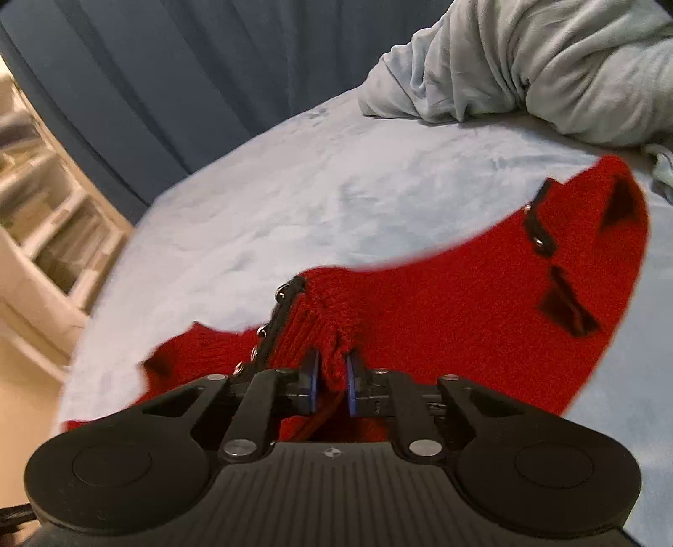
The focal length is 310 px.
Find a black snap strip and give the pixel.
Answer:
(278, 320)

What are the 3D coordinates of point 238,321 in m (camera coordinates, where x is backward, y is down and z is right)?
(-0.364, 0.047, -0.114)

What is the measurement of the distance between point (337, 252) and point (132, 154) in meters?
1.02

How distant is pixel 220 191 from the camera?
0.77 metres

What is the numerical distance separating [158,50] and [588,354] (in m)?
1.22

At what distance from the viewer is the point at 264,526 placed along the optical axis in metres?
0.04

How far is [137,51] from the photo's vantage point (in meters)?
0.67

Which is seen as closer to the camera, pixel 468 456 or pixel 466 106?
pixel 468 456

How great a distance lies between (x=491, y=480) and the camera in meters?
0.04

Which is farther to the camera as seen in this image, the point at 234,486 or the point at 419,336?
the point at 419,336

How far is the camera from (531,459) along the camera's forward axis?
47mm

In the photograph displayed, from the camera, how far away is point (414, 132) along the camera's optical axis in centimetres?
52.7

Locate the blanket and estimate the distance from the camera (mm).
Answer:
(316,202), 483 mm

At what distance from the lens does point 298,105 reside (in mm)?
958

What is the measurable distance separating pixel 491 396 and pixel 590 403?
15.5 cm

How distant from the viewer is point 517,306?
0.616 ft

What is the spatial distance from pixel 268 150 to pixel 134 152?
56.5cm

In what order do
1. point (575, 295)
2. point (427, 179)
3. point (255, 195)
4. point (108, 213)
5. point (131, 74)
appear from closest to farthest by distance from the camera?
point (575, 295)
point (427, 179)
point (255, 195)
point (131, 74)
point (108, 213)

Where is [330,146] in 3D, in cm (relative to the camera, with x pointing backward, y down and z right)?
(-64.1, -29.6, -0.7)

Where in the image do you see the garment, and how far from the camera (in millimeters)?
(442, 303), 215 millimeters
